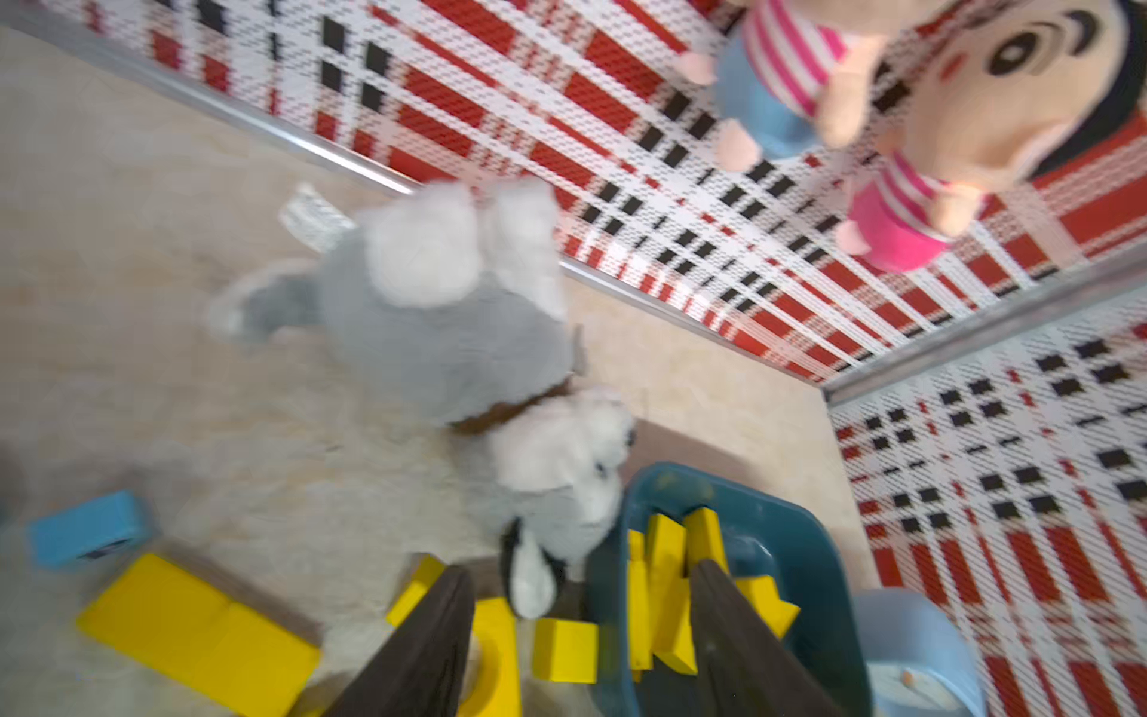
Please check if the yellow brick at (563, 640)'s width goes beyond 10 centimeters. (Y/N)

N.

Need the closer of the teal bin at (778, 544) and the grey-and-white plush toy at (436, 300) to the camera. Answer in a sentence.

The grey-and-white plush toy sits closer.

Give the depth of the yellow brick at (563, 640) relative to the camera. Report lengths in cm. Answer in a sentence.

That's 24.7 centimeters.

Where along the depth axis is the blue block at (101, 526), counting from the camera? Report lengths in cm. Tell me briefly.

Around 17.0 centimeters.

